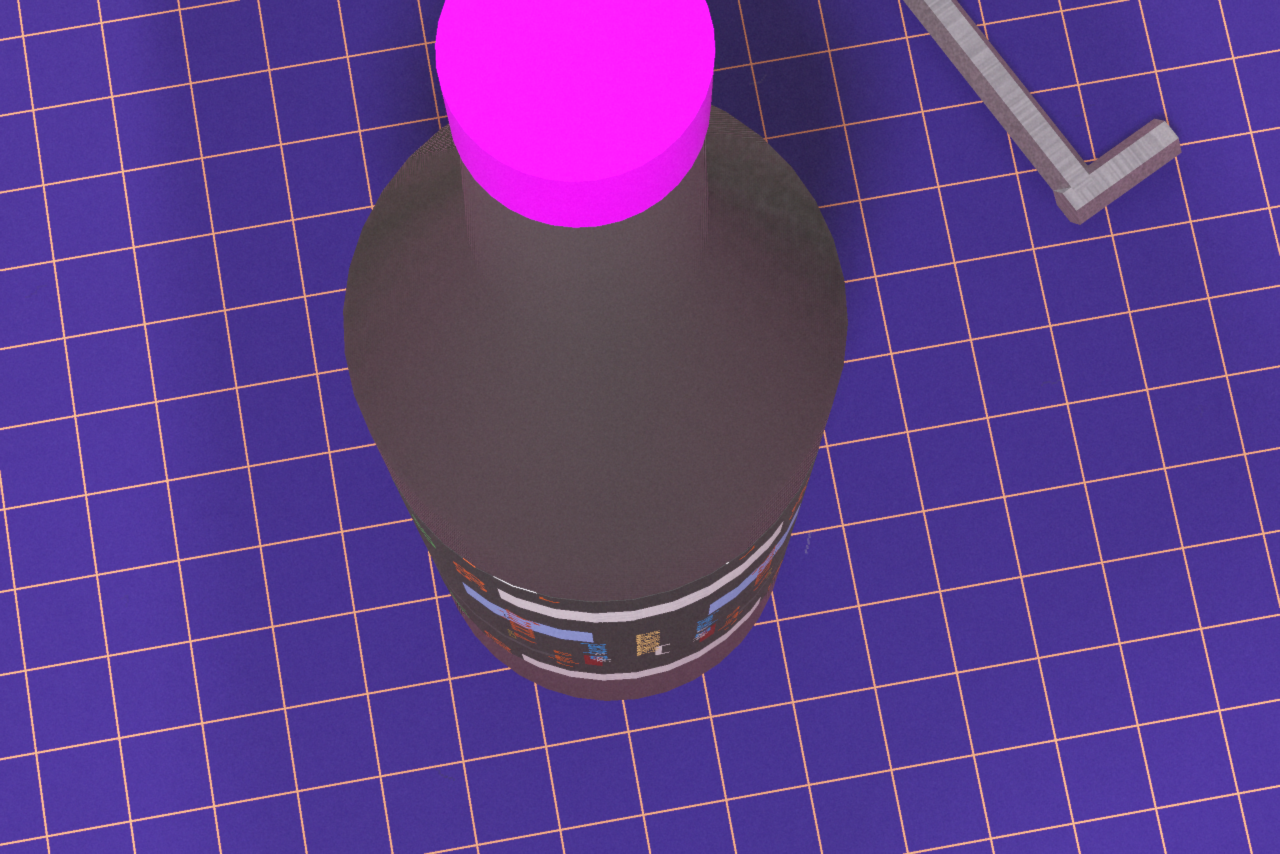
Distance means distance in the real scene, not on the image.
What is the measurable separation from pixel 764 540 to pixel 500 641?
10.4cm

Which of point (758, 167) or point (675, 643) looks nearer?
point (758, 167)

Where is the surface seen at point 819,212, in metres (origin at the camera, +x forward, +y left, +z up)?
(0.394, -0.027, 0.032)

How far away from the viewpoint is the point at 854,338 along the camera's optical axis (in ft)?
1.912

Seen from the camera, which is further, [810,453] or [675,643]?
[675,643]

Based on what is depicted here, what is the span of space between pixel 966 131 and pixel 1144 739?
14.2 cm

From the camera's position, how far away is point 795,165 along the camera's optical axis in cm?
59.1

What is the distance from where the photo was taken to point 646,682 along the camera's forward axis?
1.770 ft

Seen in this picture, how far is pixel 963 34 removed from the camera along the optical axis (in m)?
0.589

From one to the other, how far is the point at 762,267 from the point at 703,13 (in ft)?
0.272

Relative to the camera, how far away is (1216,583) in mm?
571

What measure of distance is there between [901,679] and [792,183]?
7.97 inches

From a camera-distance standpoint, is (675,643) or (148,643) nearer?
(675,643)

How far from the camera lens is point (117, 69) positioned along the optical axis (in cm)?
59.6

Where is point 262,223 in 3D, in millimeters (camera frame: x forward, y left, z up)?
(589, 85, 46)

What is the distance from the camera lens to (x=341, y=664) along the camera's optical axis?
1.863 ft

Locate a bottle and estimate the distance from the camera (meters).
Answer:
[596, 343], 0.340 meters

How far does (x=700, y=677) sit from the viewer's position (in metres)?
0.567
